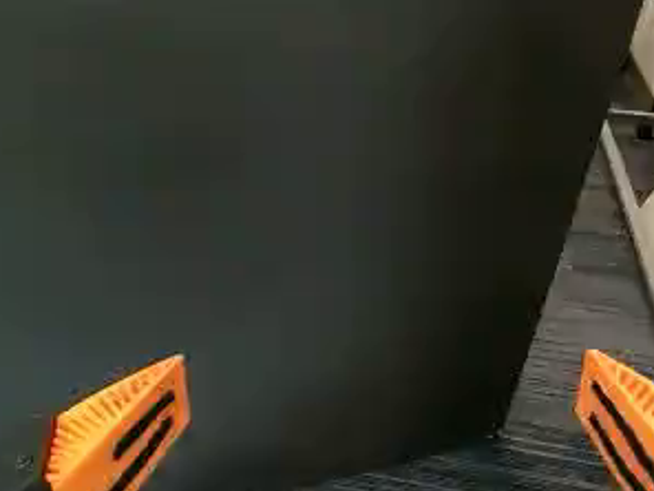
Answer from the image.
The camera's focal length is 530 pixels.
Q: camera to the point at (x=624, y=399) distance pls
A: ~14.5 centimetres
Q: Depth-wise, how much farther is the point at (x=646, y=262) than the point at (x=171, y=23)?
A: ~94.3 centimetres
Q: Determine whether the point at (x=469, y=111) or the point at (x=319, y=270) is closer to the camera.
A: the point at (x=469, y=111)
Q: Identify the one closer to the camera: the point at (x=347, y=456) or the point at (x=104, y=317).
A: the point at (x=104, y=317)
Q: Estimate how far the point at (x=624, y=399) lies from the point at (x=347, y=456) in the physical scene.
A: ~99.4 centimetres
Q: how far apart the point at (x=469, y=111) and the point at (x=171, y=23)
A: ~33.6 centimetres
Q: How long would a straight line from the point at (x=104, y=317) to the point at (x=646, y=262) be?
A: ~140.7 centimetres
